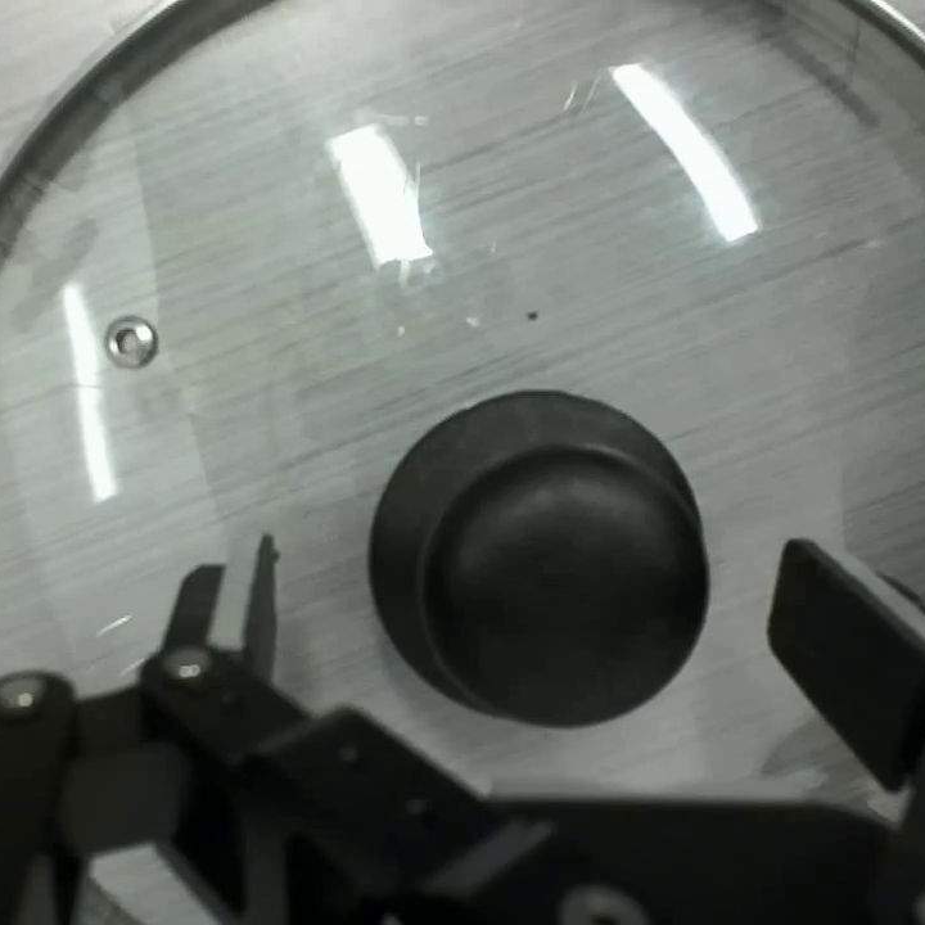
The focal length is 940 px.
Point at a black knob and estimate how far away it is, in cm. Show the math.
Location: (540, 560)
Endpoints: (369, 558), (705, 558)
Size in pixels = 705 - 369 = 336 px
Physical size: about 6.0 cm
Depth = focal length * physical size / size in pixels = 940 * 6.0 / 336 = 16.8 cm
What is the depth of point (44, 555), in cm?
21.1
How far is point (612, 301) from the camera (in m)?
0.204
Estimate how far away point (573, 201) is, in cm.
20.1
